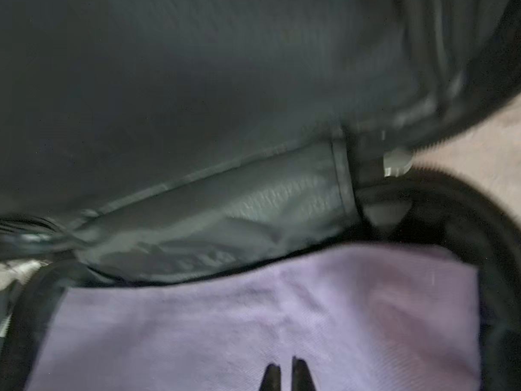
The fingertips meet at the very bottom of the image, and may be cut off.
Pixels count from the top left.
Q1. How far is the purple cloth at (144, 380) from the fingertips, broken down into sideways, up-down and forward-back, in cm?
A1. 10.2 to the left; 11.9 down; 8.3 forward

